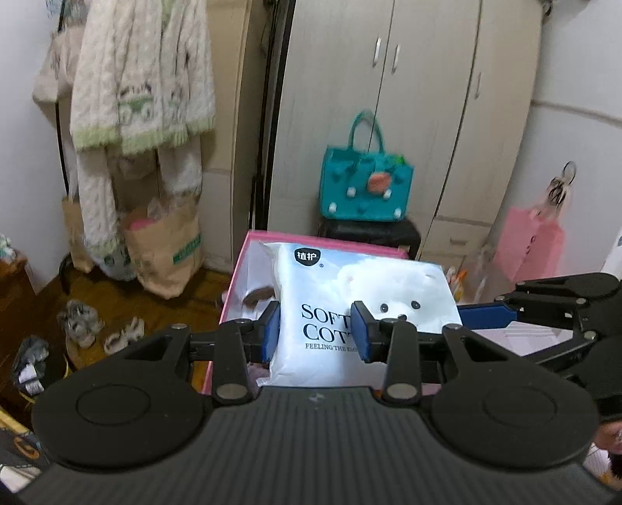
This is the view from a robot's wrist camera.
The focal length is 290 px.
I need to know which of the surface at (154, 98) and the surface at (196, 259) is farther from the camera.
=> The farther one is the surface at (196, 259).
Along the viewing direction, how far away is the surface at (183, 215)? [m]
=> I'd say 1.036 meters.
Quick one: depth of the surface at (291, 382)? [m]
=> It's about 0.127 meters away.
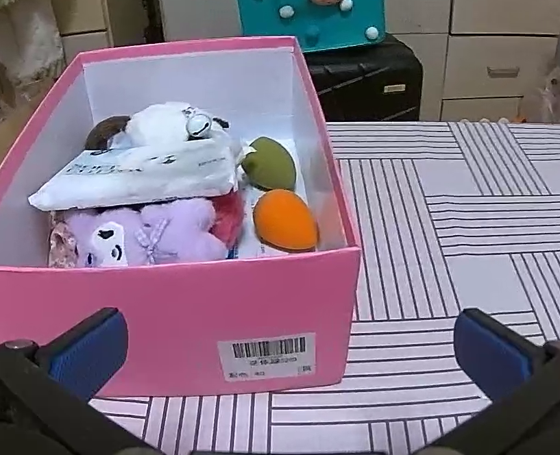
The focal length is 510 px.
I need to know which of the surface at (216, 186) and the surface at (14, 298) is farther from the camera.
=> The farther one is the surface at (216, 186).
Along the viewing direction, how far away is the surface at (369, 144)? [m]
=> I'd say 0.506 meters.
Quick one: depth of the surface at (531, 364)? [m]
=> It's about 0.097 meters away.
